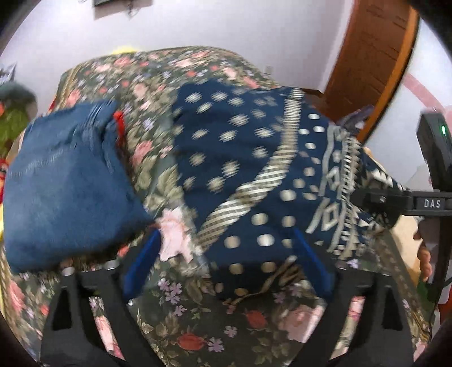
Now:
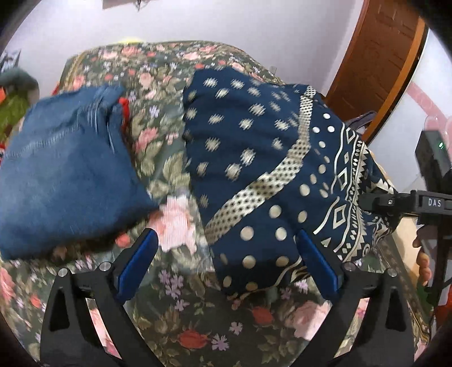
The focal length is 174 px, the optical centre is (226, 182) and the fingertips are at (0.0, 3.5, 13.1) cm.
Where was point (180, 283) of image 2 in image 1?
[179, 290]
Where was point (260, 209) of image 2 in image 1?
[246, 218]
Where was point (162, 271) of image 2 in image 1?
[161, 279]
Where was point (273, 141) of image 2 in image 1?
[253, 150]
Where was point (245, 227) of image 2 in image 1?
[228, 236]
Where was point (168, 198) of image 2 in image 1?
[164, 211]
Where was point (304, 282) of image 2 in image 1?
[297, 285]
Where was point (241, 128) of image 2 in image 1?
[221, 141]
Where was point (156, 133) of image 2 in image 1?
[151, 145]
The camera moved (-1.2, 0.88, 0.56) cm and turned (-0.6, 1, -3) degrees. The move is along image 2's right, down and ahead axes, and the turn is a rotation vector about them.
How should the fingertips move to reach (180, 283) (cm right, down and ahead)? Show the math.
In image 1: (179, 290)
Lens distortion: too large to triangulate
Depth ≈ 13.1 cm
Right of the camera ≈ -4.0 cm
Down from the camera ≈ 9.0 cm
Offset = (right, down, depth) - fingertips = (-4.0, 9.0, 13.1) - (0.0, 3.5, 13.1) = (-4.0, 5.5, 0.0) cm
Would the fingertips close on that exact spot? no
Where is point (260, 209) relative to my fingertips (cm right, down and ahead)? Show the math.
In image 1: (246, 218)
Lens distortion: small
Without the rotation = (246, 218) rotated by (0.6, -1, 3) degrees = (241, 217)
Parallax in x = 241 - 260 = -19 px
Pixels from centre = 241 - 226 = 15 px
Depth = (focal length * move right - pixels from centre * move ahead) / parallax = (174 * (-1.2) - 15 * 0.56) / (-19) = (-208.8 - 8.4) / (-19) = -217.2 / (-19) = 11.4 cm
Right of the camera = (x - centre x) * depth / focal length = (260 - 226) * 11.4 / 174 = 2.2 cm
Down from the camera = (y - centre y) * depth / focal length = (209 - 182) * 11.4 / 174 = 1.8 cm
Offset = (right, down, depth) - fingertips = (2.2, 1.8, 11.4) - (0.0, 3.5, 13.1) = (2.2, -1.7, -1.7) cm
Would the fingertips close on that exact spot? no
